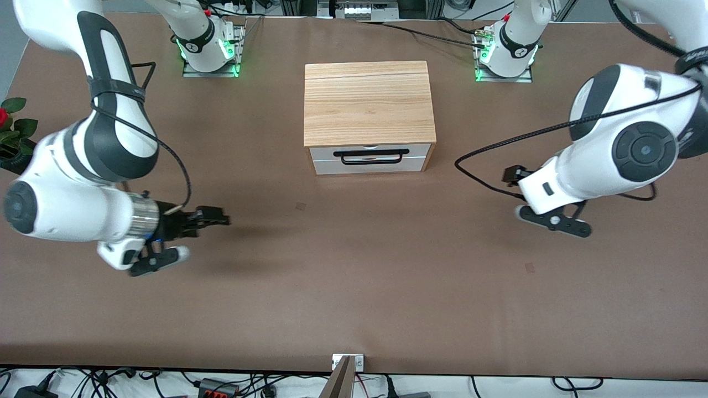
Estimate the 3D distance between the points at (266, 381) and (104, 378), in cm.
43.3
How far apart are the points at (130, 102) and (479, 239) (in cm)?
92.8
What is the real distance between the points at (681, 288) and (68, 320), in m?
1.725
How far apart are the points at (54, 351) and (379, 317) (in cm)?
88.7
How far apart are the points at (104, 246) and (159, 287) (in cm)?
46.4
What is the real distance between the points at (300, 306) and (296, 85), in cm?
73.7
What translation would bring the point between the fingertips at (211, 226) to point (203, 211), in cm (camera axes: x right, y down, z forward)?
2.8, -3.8, -10.6
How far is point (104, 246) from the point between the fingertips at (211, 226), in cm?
21.6
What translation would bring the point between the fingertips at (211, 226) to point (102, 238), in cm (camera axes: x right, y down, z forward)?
-7.4, -0.1, -24.2
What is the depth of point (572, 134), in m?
0.515
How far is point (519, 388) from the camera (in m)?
0.951
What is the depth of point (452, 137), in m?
1.186
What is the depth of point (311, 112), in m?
0.971
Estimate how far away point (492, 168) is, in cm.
114.6
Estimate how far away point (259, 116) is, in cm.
121.8
